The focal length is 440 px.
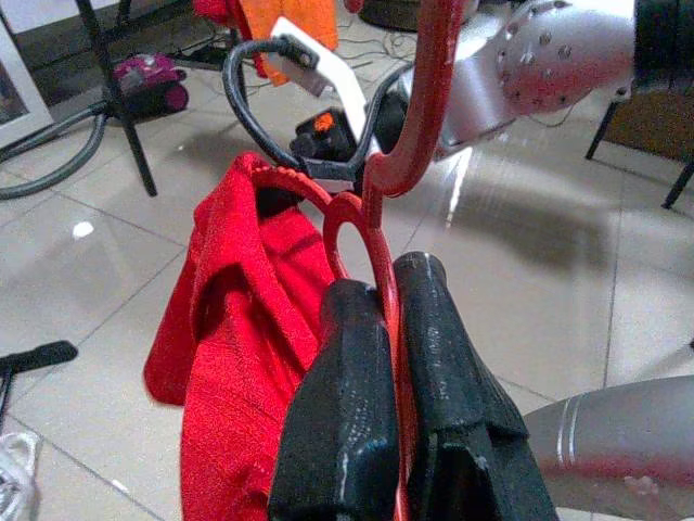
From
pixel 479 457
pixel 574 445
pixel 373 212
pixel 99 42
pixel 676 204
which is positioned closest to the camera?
pixel 479 457

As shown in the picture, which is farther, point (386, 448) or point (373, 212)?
point (373, 212)

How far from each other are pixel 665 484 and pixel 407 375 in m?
0.38

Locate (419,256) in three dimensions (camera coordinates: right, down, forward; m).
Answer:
(0.014, -0.001, 0.092)

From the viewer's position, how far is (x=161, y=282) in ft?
3.66

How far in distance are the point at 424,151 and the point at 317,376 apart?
39 mm

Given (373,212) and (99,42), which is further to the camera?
(99,42)

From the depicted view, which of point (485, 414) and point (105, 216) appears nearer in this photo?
point (485, 414)

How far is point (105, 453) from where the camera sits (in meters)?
0.85

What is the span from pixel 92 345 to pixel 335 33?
842 millimetres

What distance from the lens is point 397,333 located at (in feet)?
0.26

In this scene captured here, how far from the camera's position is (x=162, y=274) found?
44.73 inches

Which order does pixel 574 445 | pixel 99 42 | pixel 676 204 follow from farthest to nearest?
pixel 676 204 → pixel 99 42 → pixel 574 445

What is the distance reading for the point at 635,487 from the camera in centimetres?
35.4

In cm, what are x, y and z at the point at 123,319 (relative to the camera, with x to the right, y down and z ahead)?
(-53.2, 13.7, 103.9)

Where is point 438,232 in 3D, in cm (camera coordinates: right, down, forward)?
(25.7, -8.3, 127.9)

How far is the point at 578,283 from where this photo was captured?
1.16m

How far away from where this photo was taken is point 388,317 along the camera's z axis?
0.264 ft

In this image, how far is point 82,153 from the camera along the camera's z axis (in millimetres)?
1462

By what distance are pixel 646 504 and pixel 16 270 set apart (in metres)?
1.35

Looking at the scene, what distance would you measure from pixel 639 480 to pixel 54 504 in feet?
2.98

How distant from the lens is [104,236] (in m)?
1.22
